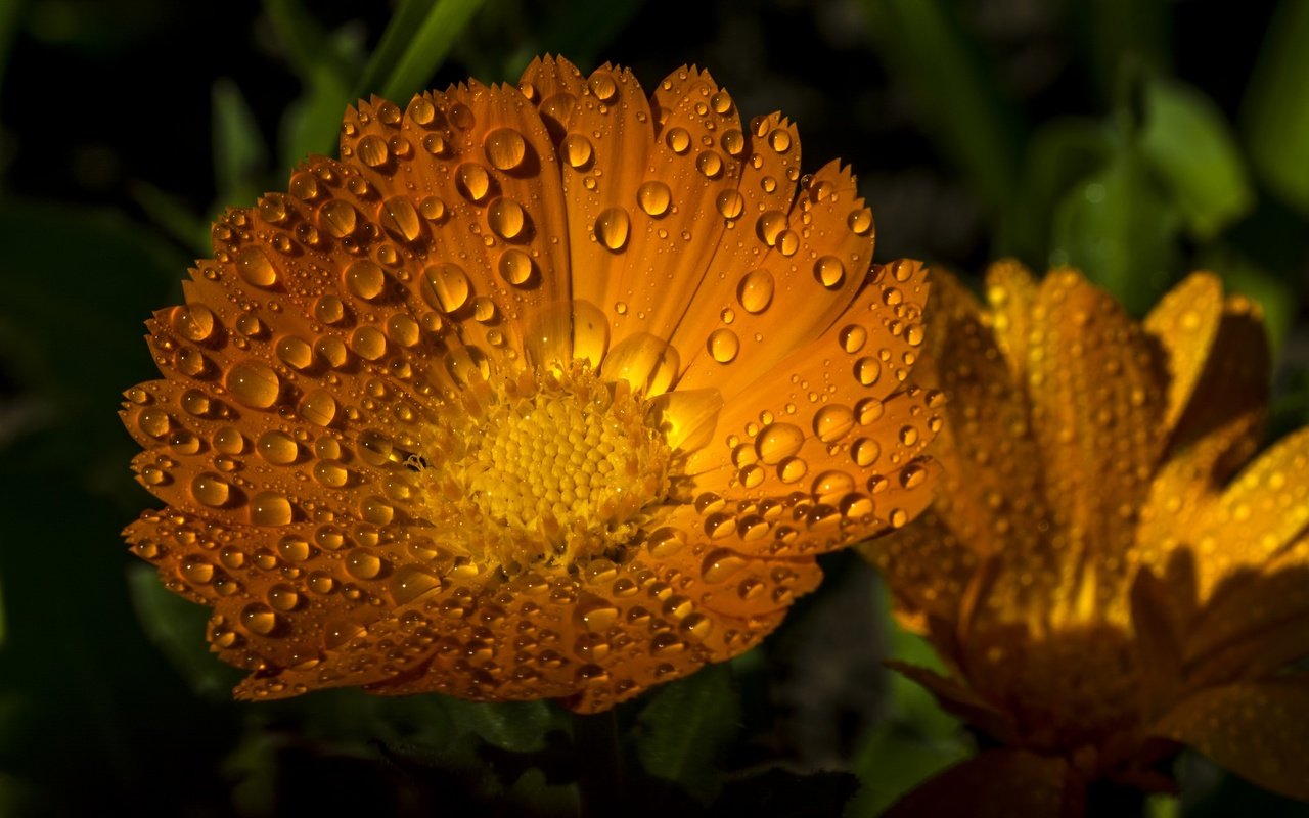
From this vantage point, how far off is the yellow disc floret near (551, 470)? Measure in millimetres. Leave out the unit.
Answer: 149
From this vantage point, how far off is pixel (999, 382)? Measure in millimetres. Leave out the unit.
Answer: 163
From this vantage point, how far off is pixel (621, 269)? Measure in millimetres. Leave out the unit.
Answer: 145
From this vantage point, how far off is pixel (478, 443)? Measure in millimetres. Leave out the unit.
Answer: 150
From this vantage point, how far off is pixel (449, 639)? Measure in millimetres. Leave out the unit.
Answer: 120
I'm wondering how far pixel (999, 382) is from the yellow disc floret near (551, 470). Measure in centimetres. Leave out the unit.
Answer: 3.7
